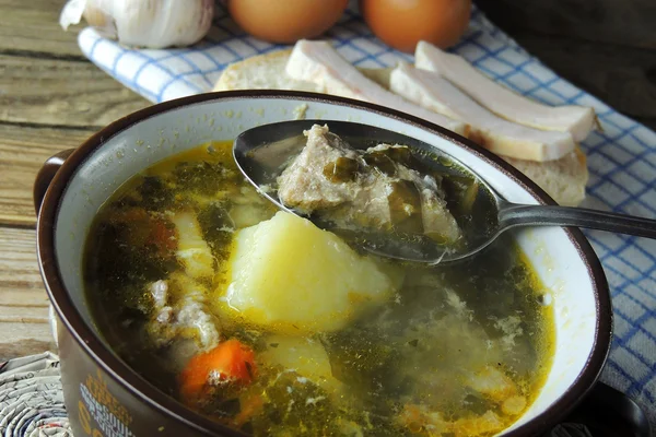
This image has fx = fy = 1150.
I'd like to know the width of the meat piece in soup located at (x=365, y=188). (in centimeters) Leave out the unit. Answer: 2
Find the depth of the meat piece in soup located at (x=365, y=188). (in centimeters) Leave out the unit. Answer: 29
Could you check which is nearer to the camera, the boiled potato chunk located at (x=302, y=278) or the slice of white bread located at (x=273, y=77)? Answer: boiled potato chunk
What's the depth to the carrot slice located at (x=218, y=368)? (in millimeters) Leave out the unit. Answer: 253
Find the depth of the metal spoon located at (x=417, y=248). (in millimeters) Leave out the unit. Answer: 290
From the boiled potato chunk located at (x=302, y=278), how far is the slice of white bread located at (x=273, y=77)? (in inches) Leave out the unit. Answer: 7
